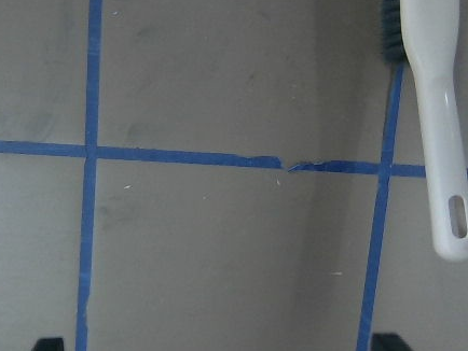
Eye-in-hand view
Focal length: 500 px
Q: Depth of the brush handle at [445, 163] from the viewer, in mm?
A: Roughly 328 mm
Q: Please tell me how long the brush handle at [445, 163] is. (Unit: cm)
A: Roughly 12.2 cm
